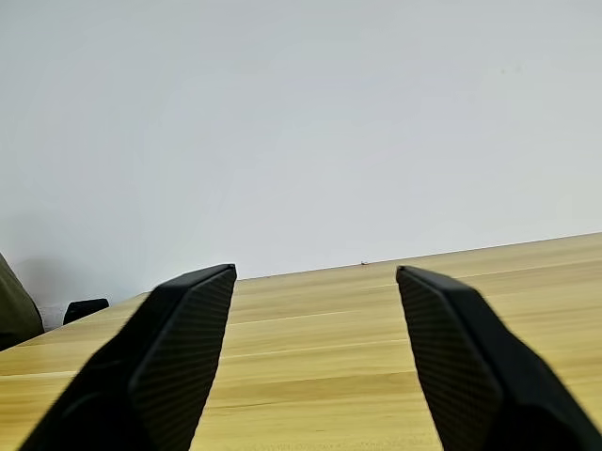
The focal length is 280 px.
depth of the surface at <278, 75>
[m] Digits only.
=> 0.68
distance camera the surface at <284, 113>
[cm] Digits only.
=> 70
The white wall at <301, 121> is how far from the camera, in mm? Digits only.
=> 705
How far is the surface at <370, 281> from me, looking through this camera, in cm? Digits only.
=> 61
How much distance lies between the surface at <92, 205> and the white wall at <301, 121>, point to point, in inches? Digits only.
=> 24
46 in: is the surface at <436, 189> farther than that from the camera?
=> No
